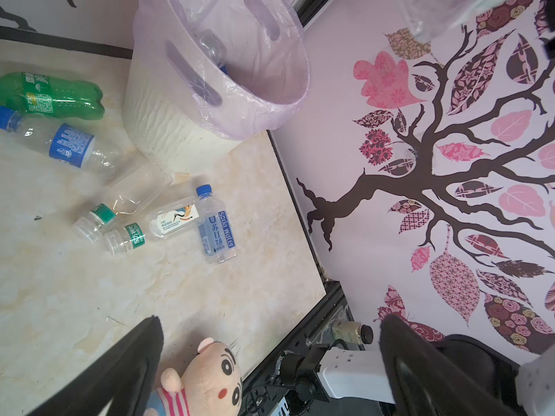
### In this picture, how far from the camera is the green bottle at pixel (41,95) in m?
0.332 m

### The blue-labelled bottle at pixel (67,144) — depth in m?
0.341 m

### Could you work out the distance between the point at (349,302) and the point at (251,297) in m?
0.389 m

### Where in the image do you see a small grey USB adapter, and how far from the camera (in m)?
I can't spot any small grey USB adapter.

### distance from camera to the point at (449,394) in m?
0.067 m

